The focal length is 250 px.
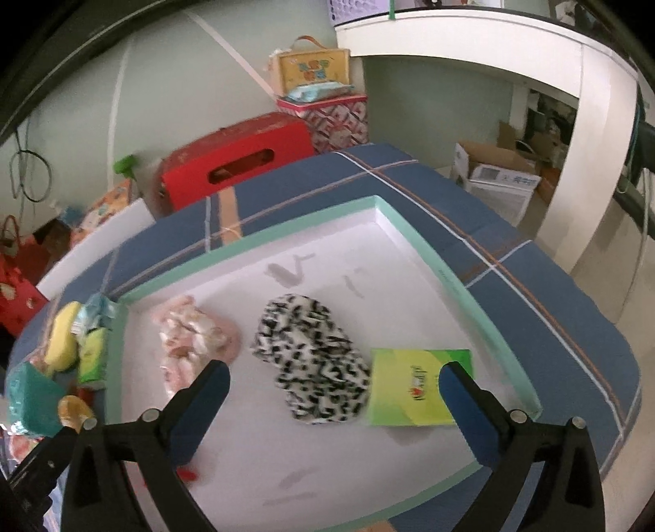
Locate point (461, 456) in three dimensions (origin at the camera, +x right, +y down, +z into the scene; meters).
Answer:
(0.082, 0.107, 0.118)

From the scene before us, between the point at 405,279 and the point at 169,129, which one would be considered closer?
the point at 405,279

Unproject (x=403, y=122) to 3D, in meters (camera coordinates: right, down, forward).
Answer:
(0.293, -0.678, 0.833)

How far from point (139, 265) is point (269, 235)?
224mm

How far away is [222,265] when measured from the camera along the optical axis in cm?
22.7

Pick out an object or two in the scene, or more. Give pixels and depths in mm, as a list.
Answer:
- pink scrunchie (193, 340): 163 mm
- green tissue pack (414, 389): 130 mm
- black-and-white scrunchie (315, 356): 139 mm

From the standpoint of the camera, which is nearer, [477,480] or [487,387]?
[477,480]

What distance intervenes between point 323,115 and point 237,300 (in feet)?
1.773

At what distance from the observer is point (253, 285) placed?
22.2 centimetres

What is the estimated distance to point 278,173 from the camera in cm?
38.1

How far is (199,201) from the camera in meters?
0.369

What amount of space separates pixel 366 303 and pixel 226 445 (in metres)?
0.151

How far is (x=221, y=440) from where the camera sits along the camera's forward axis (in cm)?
14.1

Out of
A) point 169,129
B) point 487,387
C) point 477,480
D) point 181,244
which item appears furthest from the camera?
point 169,129

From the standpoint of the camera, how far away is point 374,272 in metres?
0.214

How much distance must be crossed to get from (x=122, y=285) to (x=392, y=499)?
0.383 m

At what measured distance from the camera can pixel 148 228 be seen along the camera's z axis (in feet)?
1.144

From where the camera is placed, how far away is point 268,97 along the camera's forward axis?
22.78 inches
